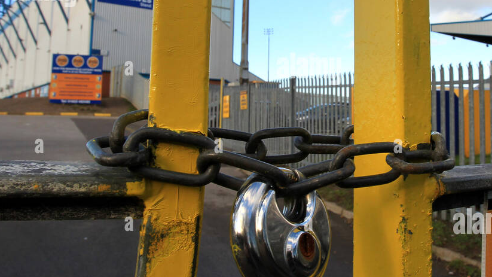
What is the distance between the metal chain at column 259, row 156 and the chrome disc padlock at column 278, row 239, measured point to point?
=> Around 6.5 cm.
